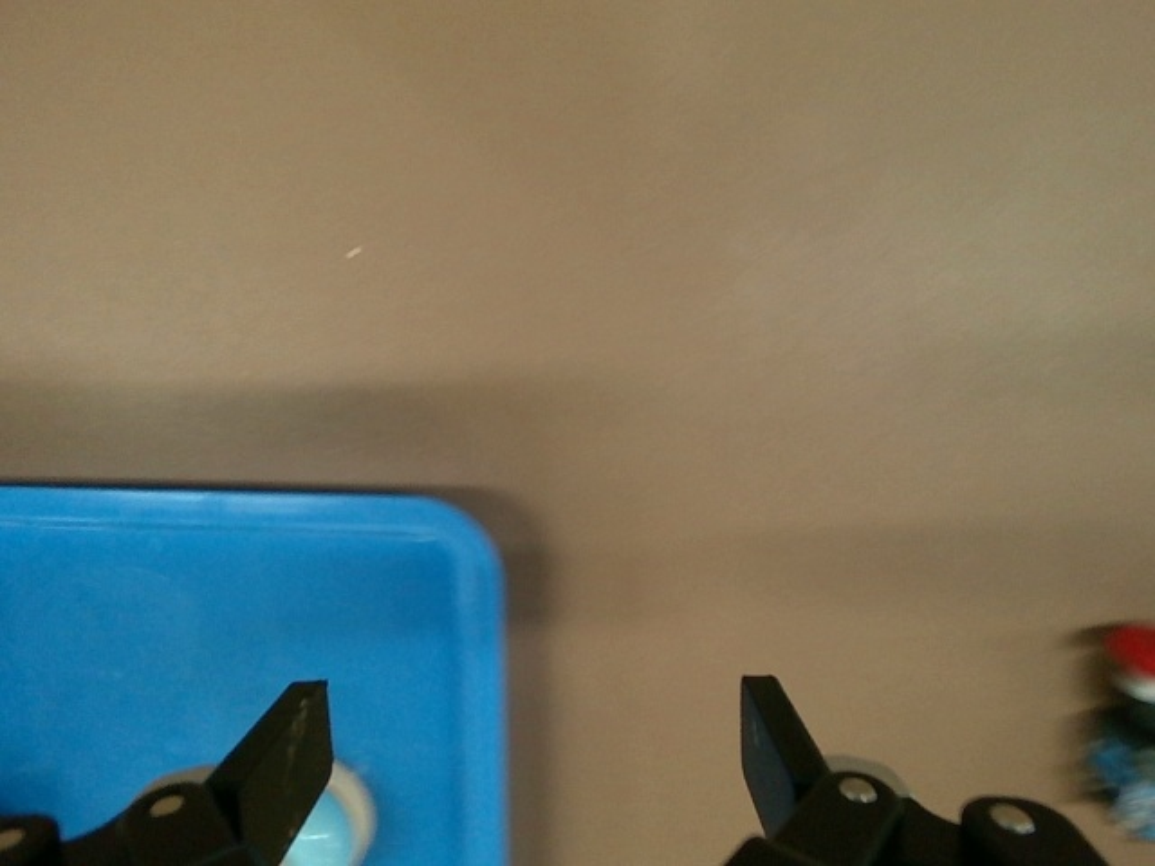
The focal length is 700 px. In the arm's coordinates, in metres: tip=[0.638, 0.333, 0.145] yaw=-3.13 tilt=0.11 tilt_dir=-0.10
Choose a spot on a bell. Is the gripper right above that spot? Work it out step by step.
Bell: pixel (343, 821)
Where the gripper would land: (591, 536)
Offset right in the image ≈ -0.111 m
Offset up in the image ≈ -0.129 m
Image right, in the arm's axes = (cos(yaw), sin(yaw)) = (cos(-3.13), sin(-3.13)) = (-1.000, -0.012)
Image up, in the arm's axes = (-sin(yaw), cos(yaw)) = (0.012, -1.000)
Move = offset right * image right + offset up * image up = -0.111 * (-1.000, -0.012) + (-0.129) * (0.012, -1.000) = (0.109, 0.130) m
New position = tip + move = (0.638, 0.333) + (0.109, 0.130) = (0.747, 0.463) m
Distance to move = sqrt(0.109^2 + 0.130^2) = 0.170 m
Lined up (within 0.02 m)? 0.170 >= 0.02, so no
